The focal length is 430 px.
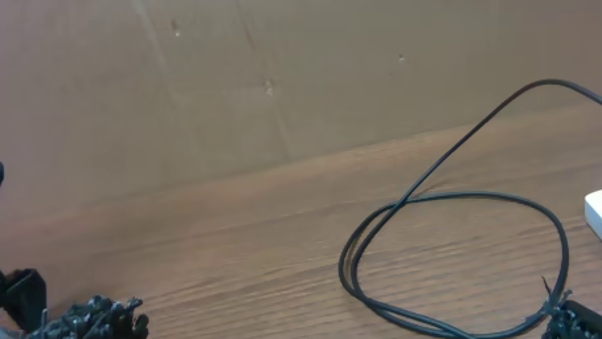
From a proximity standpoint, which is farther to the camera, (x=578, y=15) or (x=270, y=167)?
(x=270, y=167)

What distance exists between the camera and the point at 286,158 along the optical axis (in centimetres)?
67.1

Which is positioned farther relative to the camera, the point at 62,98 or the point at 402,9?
the point at 62,98

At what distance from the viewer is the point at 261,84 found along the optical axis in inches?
24.63

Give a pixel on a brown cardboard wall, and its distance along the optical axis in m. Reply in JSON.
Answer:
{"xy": [319, 35], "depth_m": 0.581}

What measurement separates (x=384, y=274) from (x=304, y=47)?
347 mm

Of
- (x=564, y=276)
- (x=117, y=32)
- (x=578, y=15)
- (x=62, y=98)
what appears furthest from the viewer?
(x=62, y=98)

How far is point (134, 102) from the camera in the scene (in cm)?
67.2

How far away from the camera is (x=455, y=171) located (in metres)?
0.489

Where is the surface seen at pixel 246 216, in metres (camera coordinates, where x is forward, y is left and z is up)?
(0.552, 0.067, -0.059)

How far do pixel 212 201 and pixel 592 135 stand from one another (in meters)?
0.496

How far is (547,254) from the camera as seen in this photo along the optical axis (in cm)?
33.1

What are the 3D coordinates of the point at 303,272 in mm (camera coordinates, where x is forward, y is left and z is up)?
(415, -4, -98)

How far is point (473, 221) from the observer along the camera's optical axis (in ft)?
1.311

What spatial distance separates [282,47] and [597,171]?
41.4cm

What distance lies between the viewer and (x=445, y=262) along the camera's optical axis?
1.190ft

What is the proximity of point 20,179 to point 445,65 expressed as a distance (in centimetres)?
71.6

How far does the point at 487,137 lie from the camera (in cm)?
54.1
